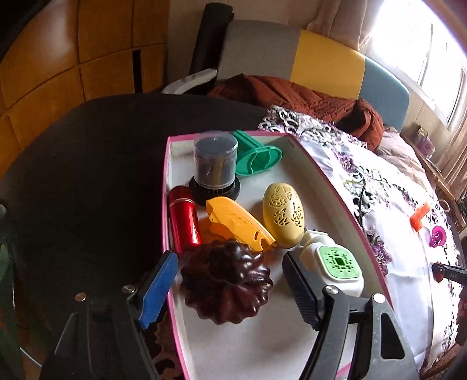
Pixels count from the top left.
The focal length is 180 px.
Someone wants to drag the red flask to the pink-rimmed white box seen at x=271, y=345. Do they drag it right or left in the picture? Answer: right
With respect to the red flask, where is the pink-rimmed white box seen at x=271, y=345 in depth from the camera: farther or closer? Answer: closer
Is the dark brown fluted mould at a larger or smaller distance from the camera than the red flask? Say farther or closer. Answer: closer
